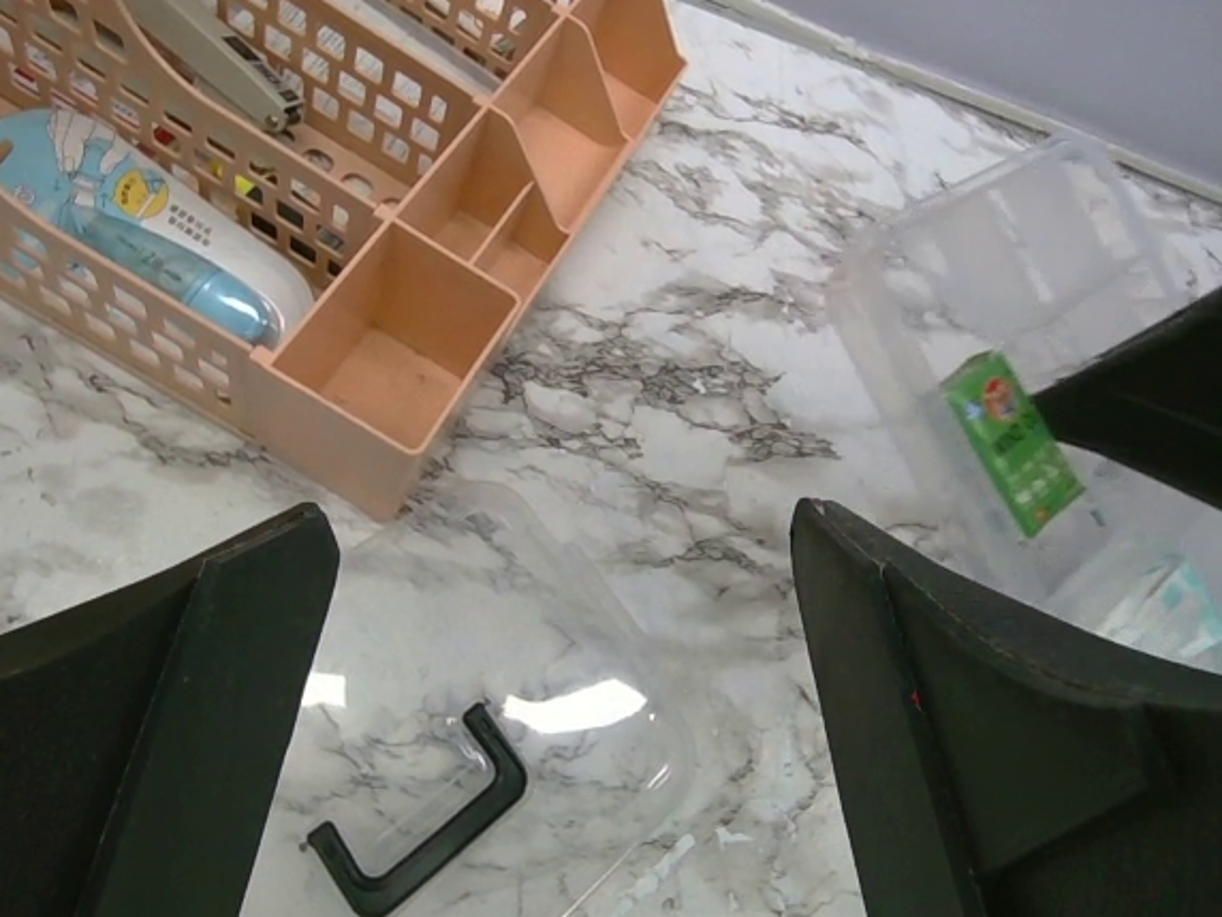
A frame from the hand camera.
Distance (the black handle @ (411,868), the green packet @ (1017,452)) ... 261 mm.
the green packet tip-to-tip length ... 60 mm.
